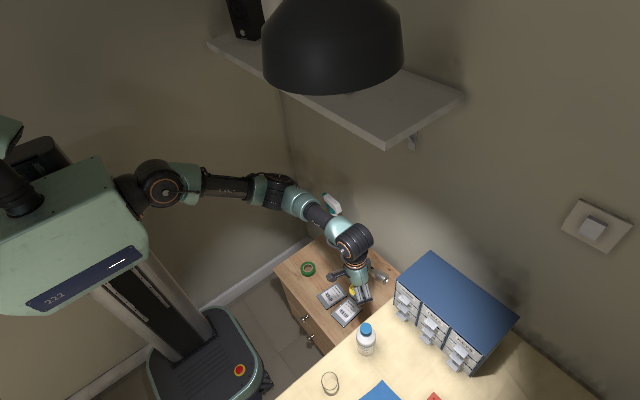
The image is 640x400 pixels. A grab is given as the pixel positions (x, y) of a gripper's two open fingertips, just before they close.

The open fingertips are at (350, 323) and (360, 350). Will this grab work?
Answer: No

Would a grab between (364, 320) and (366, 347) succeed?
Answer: Yes

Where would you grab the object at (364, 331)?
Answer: [[351, 338], [379, 328]]

